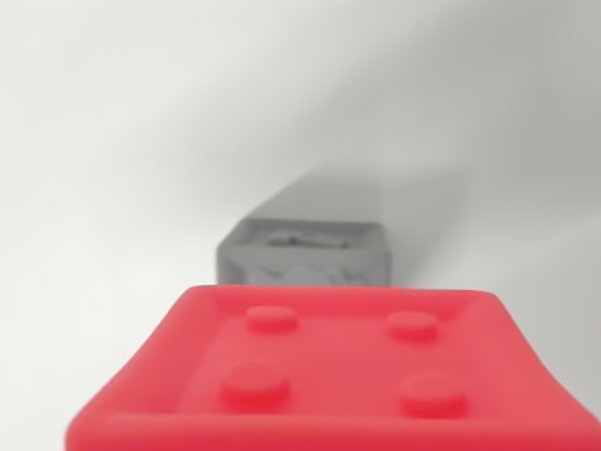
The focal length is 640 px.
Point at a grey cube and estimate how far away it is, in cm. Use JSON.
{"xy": [266, 252], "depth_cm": 20.2}
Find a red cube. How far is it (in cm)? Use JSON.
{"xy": [305, 450], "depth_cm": 6.7}
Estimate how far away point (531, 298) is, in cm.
25.8
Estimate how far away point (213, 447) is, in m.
0.067
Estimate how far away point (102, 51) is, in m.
0.232
